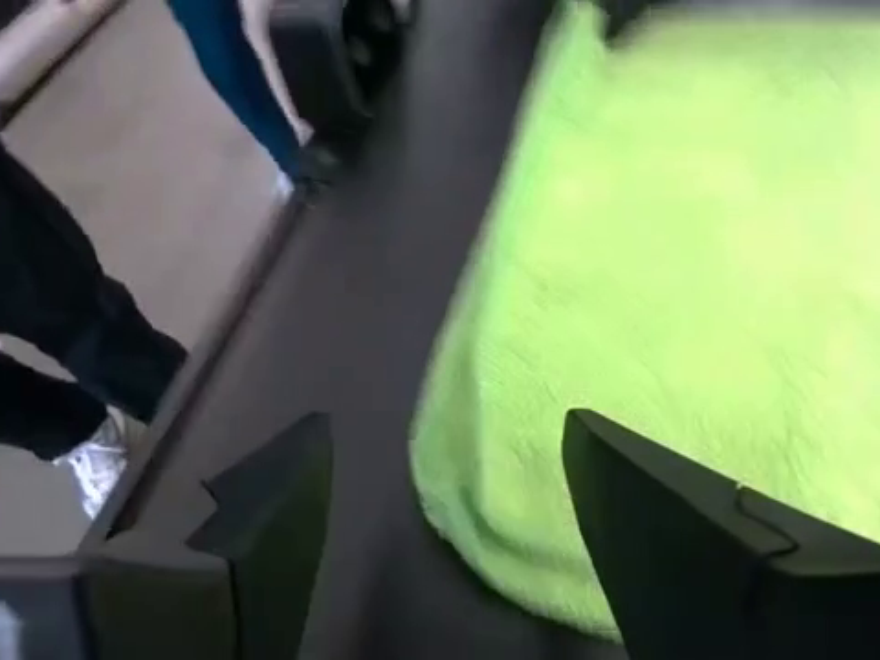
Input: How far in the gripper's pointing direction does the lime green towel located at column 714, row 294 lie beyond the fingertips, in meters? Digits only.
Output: 0.059
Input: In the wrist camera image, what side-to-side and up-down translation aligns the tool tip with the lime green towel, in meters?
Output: 0.078 right and 0.009 up
